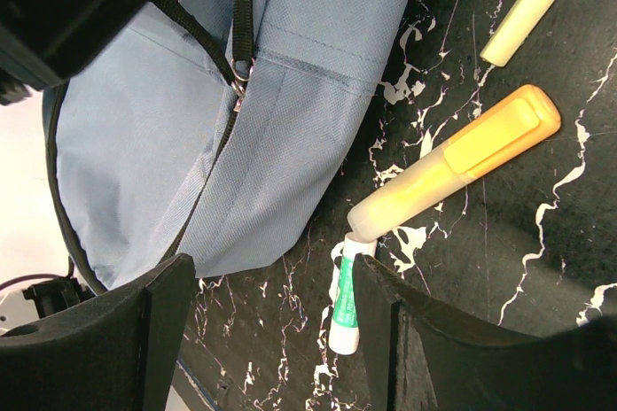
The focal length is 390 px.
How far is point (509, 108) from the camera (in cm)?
15.8
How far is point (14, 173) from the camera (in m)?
0.658
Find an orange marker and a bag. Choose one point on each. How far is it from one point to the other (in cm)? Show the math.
Orange marker: pixel (519, 123), depth ≈ 15.7 cm
Bag: pixel (226, 167), depth ≈ 17.6 cm
Difference across the image ≈ 12.4 cm
Depth difference = 17.6 − 15.7 = 1.9 cm
Straight-line distance = √(difference across the image² + depth difference²) = √(12.4² + 1.9²) = 12.5 cm
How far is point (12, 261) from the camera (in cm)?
72.5
